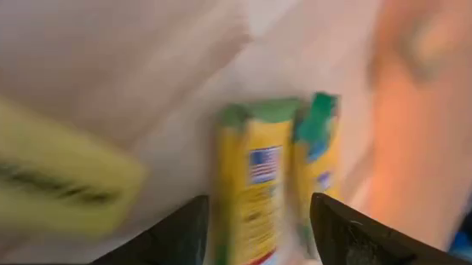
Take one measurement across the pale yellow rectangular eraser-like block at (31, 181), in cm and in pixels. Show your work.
Actual size ≈ 2.5 cm
Endpoints: (12, 225), (57, 122)
Apparent size = sqrt((57 - 12)^2 + (225 - 122)^2) = 112 px
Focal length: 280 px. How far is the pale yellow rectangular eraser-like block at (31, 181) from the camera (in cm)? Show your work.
Distance = focal length * actual size / apparent size = 280 * 2.5 / 112 = 6.2 cm
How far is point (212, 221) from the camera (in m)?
0.107
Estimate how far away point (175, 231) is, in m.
0.072
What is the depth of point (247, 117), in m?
0.093
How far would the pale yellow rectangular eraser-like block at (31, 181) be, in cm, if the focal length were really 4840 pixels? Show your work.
Distance = focal length * actual size / apparent size = 4840 * 2.5 / 112 = 108.0 cm
